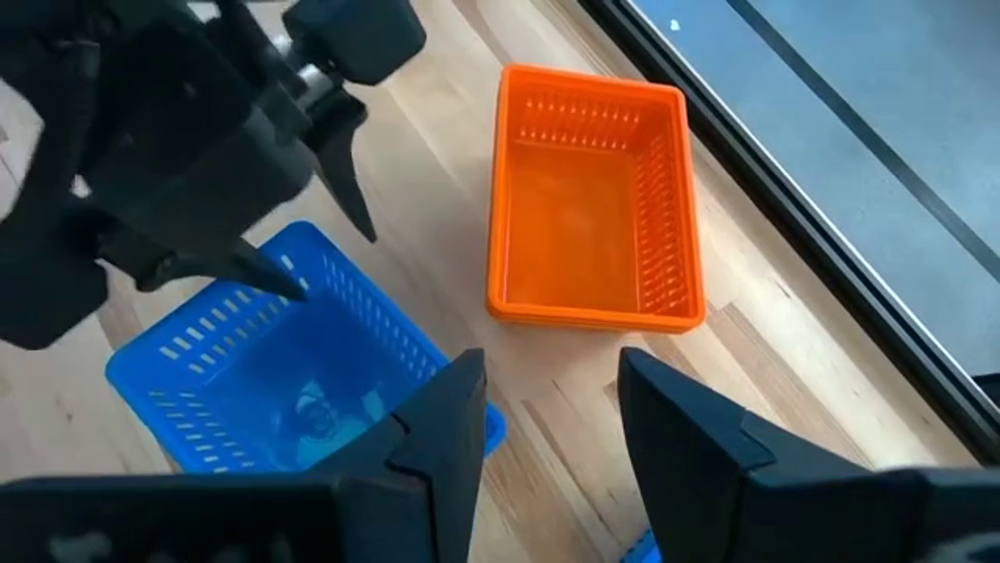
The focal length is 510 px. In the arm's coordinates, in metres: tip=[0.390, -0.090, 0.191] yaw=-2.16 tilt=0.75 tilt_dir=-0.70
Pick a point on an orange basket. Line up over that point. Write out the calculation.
Orange basket: pixel (596, 266)
Where the gripper would land: (490, 444)
Gap right in the picture: about 0.068 m
Gap up in the picture: about 0.114 m
Picture right, in the arm's axes = (cos(yaw), sin(yaw)) = (cos(-2.16), sin(-2.16)) = (-0.556, -0.831)
Picture up, in the arm's axes = (-sin(yaw), cos(yaw)) = (0.831, -0.556)
Move = gap right * picture right + gap up * picture up = 0.068 * (-0.556, -0.831) + 0.114 * (0.831, -0.556) = (0.057, -0.120) m
Target = tip + move = (0.390, -0.090) + (0.057, -0.120) = (0.447, -0.210) m
Length of the move = sqrt(0.057^2 + (-0.120)^2) = 0.133 m
Lined up to begin with (within 0.02 m)? 0.133 >= 0.02, so no
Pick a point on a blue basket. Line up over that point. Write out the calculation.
Blue basket: pixel (261, 376)
Where the gripper would land: (490, 444)
Gap right in the picture: about -0.130 m
Gap up in the picture: about 0.035 m
Picture right, in the arm's axes = (cos(yaw), sin(yaw)) = (cos(-2.16), sin(-2.16)) = (-0.556, -0.831)
Picture up, in the arm's axes = (-sin(yaw), cos(yaw)) = (0.831, -0.556)
Move = gap right * picture right + gap up * picture up = -0.130 * (-0.556, -0.831) + 0.035 * (0.831, -0.556) = (0.101, 0.089) m
Target = tip + move = (0.390, -0.090) + (0.101, 0.089) = (0.491, -0.001) m
Length of the move = sqrt(0.101^2 + 0.089^2) = 0.135 m
Lined up to begin with (within 0.02 m)? 0.135 >= 0.02, so no
